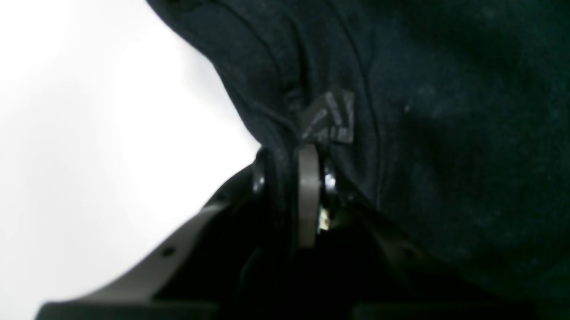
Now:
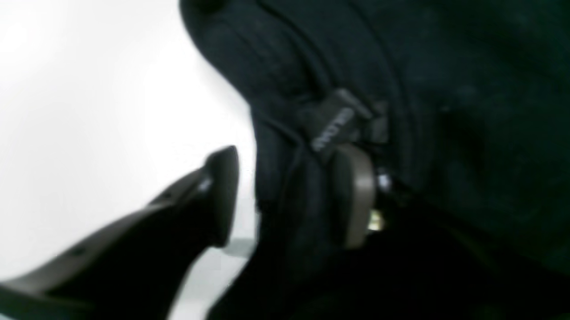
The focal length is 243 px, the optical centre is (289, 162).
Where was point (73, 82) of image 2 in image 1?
[22, 57]
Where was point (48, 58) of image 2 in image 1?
out of view
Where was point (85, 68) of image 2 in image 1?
[34, 41]
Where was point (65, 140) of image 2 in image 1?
[16, 122]
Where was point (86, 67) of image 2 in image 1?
[35, 40]
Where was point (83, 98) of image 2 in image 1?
[33, 75]
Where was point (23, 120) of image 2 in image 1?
out of view
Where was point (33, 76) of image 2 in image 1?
out of view
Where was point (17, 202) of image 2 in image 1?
out of view
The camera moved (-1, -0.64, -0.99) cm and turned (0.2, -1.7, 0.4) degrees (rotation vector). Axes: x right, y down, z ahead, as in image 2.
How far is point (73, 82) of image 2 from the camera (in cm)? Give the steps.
Same point in image 1: (22, 57)
Lens distortion: too large to triangulate
Depth ≈ 12.5 cm
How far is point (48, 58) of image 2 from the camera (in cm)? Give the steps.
Same point in image 1: out of view, so can't triangulate
Depth ≈ 12.4 cm
